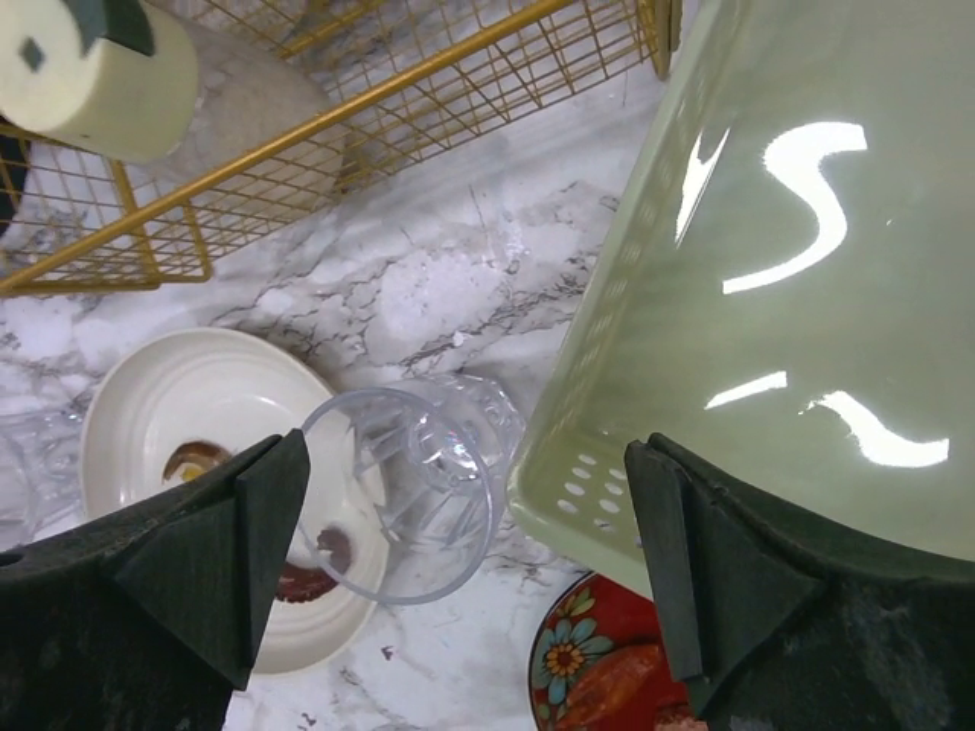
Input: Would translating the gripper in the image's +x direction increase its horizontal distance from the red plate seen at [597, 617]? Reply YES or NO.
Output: NO
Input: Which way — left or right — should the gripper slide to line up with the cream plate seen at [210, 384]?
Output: left
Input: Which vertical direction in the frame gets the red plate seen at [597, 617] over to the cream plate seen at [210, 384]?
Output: up
